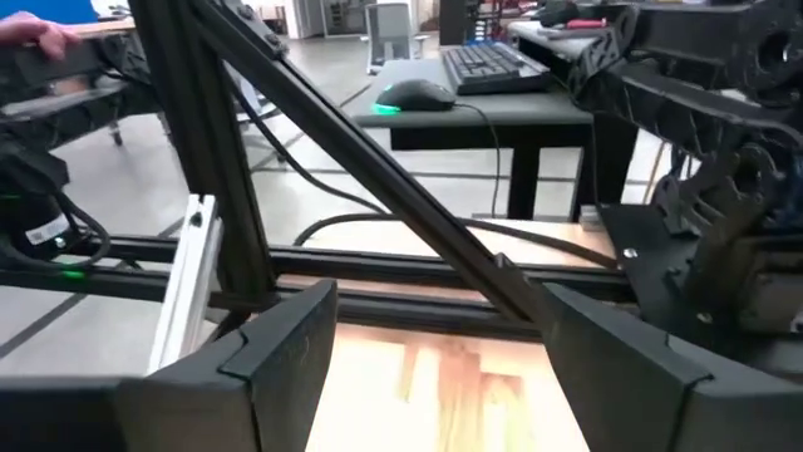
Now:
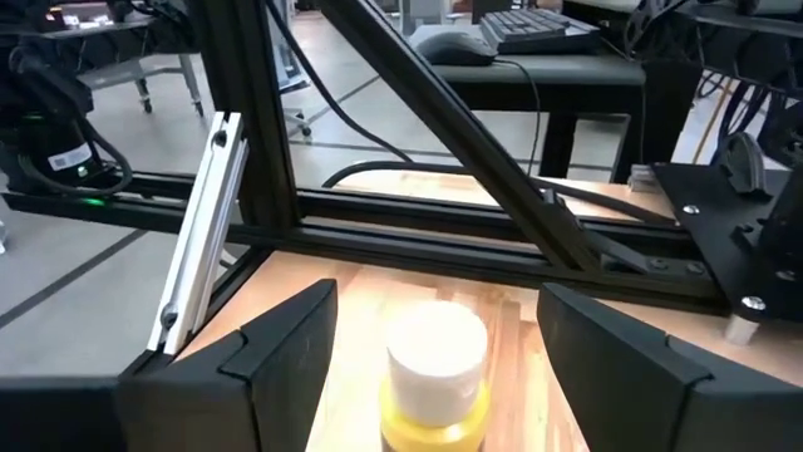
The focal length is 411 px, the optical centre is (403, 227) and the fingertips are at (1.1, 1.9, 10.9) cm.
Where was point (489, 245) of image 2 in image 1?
[449, 300]
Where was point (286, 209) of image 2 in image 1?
[261, 271]
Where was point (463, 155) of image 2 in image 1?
[411, 221]
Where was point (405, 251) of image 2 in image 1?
[376, 310]
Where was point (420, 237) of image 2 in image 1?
[390, 296]
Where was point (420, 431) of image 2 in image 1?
out of view
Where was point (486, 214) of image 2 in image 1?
[446, 267]
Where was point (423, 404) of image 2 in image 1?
out of view
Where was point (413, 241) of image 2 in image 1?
[383, 300]
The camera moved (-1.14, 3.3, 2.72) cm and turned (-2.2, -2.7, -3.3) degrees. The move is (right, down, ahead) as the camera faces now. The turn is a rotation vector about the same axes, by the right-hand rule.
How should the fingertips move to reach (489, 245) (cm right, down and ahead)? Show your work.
Same point in image 1: (449, 300)
Lens distortion: small
Without the rotation = (449, 300) rotated by (2.2, 2.7, 3.3) degrees = (465, 287)
Disparity in y = 287 − 245 = 42 px
Pixels from centre = 287 − 227 = 60 px
Depth = (focal length × move down − pixels from centre × move ahead) / disparity = (411 × 3.3 − 60 × 2.72) / 42 = (1356.3 − 163.2) / 42 = 1193.1 / 42 = 28.4 cm
Right of the camera = (x − centre x) × depth / focal length = (489 − 403) × 28.4 / 411 = 5.9 cm
Down from the camera = (y − centre y) × depth / focal length = (245 − 227) × 28.4 / 411 = 1.2 cm
From the fingertips = (right, down, depth) − fingertips = (5.9, 1.2, 28.4) − (1.1, 1.9, 10.9) = (4.8, -0.7, 17.5) cm
If I closed now, would that point be between the fingertips? no
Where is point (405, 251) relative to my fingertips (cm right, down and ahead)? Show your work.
Same point in image 1: (376, 310)
Lens distortion: small
Without the rotation = (376, 310) rotated by (2.2, 2.7, 3.3) degrees = (391, 292)
Disparity in y = 292 − 251 = 41 px
Pixels from centre = 292 − 227 = 65 px
Depth = (focal length × move down − pixels from centre × move ahead) / disparity = (411 × 3.3 − 65 × 2.72) / 41 = (1356.3 − 176.8) / 41 = 1179.5 / 41 = 28.8 cm
Right of the camera = (x − centre x) × depth / focal length = (405 − 403) × 28.8 / 411 = 0.1 cm
Down from the camera = (y − centre y) × depth / focal length = (251 − 227) × 28.8 / 411 = 1.7 cm
From the fingertips = (right, down, depth) − fingertips = (0.1, 1.7, 28.8) − (1.1, 1.9, 10.9) = (-1.0, -0.2, 17.9) cm
If I closed now, would that point be between the fingertips? no
